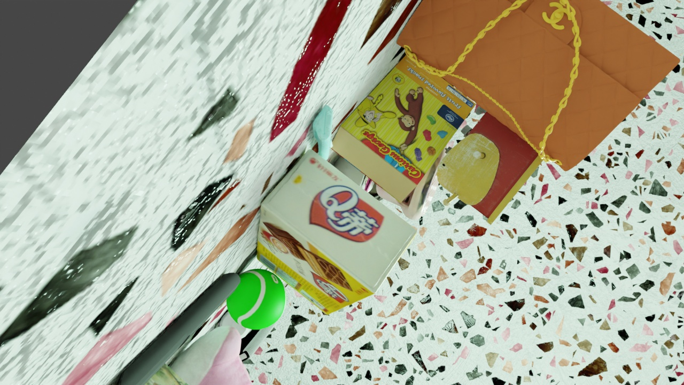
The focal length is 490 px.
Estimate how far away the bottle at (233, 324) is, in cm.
76.6
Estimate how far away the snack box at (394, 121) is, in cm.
49.1
